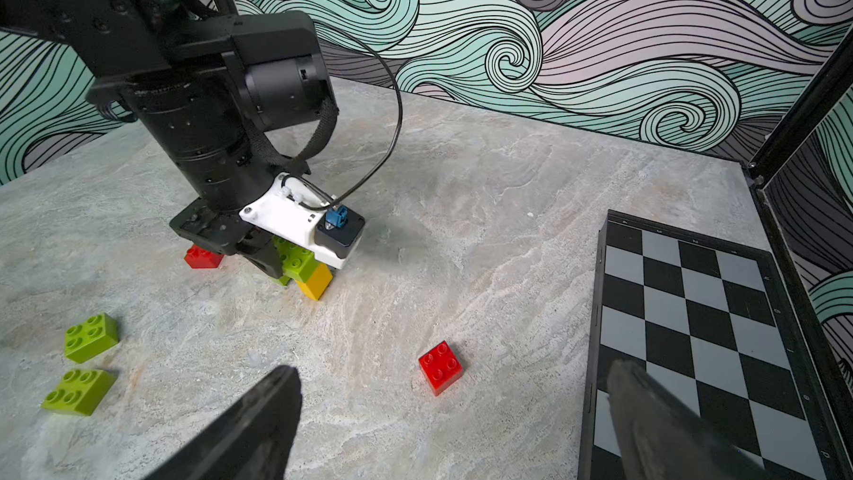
Counting only the direction the gripper points, the loose red brick is ahead of the jaw tips by 143 millimetres.
The arm's lateral step to align the jaws with the loose red brick is 9 millimetres to the left.
